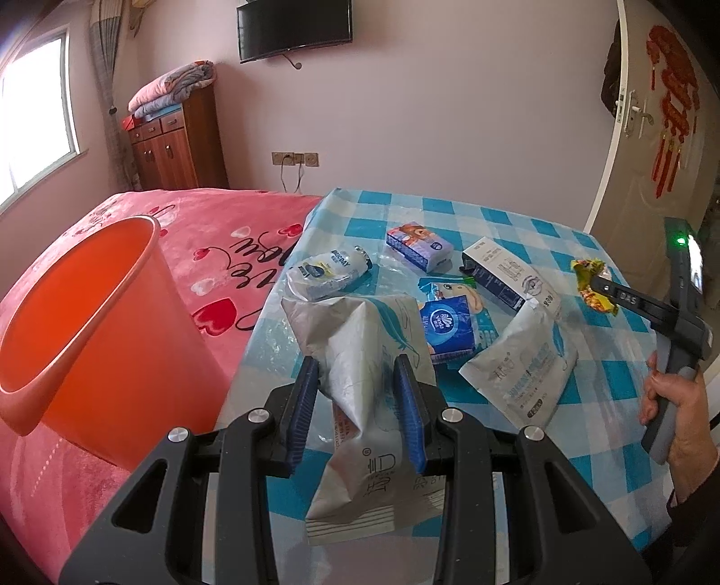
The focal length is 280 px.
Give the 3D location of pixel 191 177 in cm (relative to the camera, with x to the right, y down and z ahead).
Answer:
(-117.0, -82.5, 157.5)

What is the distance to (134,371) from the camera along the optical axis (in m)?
0.126

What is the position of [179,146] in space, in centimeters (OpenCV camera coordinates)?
(-122.4, -102.1, 141.8)

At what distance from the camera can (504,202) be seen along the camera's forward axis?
1.329m

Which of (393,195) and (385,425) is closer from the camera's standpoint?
(385,425)

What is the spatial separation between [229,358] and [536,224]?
0.593 metres

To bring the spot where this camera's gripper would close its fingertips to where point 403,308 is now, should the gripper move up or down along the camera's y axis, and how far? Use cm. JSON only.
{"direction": "up", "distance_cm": 2.7}

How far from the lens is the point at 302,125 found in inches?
56.05

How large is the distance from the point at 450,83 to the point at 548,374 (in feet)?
4.602

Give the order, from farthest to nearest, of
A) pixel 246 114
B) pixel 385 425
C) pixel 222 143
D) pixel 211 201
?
pixel 222 143, pixel 246 114, pixel 211 201, pixel 385 425

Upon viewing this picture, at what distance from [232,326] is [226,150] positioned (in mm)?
1866

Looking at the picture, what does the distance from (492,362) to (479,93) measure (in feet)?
4.567

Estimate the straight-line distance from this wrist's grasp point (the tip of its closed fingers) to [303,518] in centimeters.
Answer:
12.2

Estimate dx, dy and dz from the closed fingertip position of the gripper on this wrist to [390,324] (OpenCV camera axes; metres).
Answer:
(0.017, -0.020, 0.004)

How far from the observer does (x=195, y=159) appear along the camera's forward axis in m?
1.501

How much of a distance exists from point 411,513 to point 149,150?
98.95 inches

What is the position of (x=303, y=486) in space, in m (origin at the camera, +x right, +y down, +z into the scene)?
(-0.037, 0.134, 0.155)

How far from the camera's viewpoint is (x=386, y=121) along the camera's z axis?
1268 mm

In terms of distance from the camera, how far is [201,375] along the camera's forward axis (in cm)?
21.2

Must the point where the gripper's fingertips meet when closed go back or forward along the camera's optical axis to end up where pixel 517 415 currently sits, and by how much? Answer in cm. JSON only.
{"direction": "forward", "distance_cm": 4.7}

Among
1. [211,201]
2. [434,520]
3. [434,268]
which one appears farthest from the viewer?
[211,201]

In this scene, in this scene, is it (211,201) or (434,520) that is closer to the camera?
(434,520)

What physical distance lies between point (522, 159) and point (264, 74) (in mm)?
1572

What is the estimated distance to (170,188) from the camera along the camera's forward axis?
5.608 feet

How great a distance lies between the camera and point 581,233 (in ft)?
1.470

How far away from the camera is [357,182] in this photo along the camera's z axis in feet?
5.183
